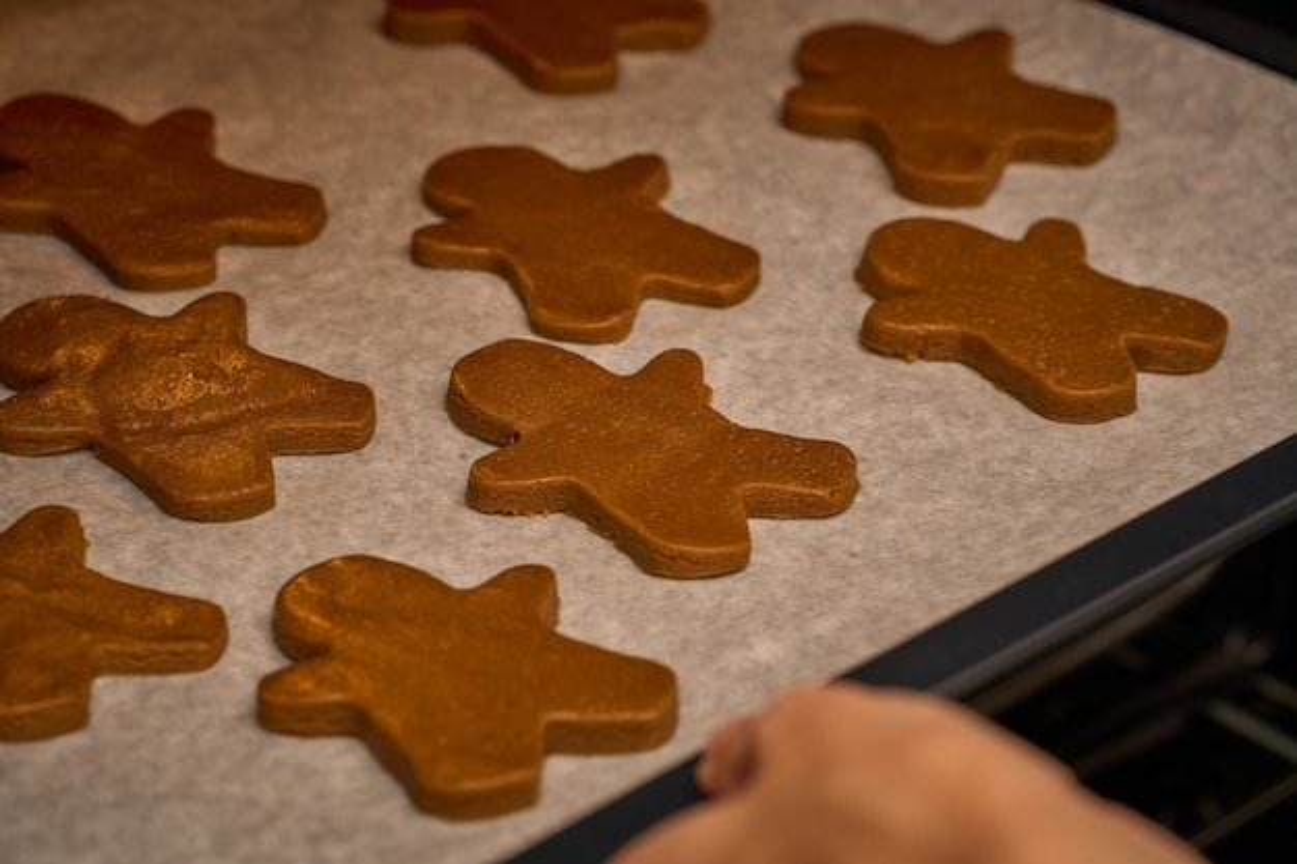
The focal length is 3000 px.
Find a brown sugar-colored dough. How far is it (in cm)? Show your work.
Location: (452, 680)
Endpoints: (278, 639), (672, 726)
Size in pixels = √((672 - 278)² + (726 - 639)²) = 403 px
Physical size ≈ 7.8 cm
Depth = focal length × physical size / size in pixels = 3000 × 7.8 / 403 = 58.1 cm
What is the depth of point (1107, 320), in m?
0.701
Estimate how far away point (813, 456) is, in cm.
65.0
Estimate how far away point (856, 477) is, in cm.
65.1
